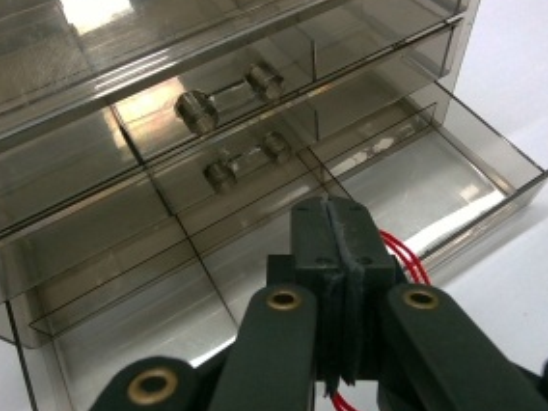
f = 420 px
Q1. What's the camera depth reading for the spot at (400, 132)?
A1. 9.1 in

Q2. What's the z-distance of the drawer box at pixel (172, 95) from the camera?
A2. 5.3 in

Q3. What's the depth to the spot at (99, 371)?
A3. 7.1 in

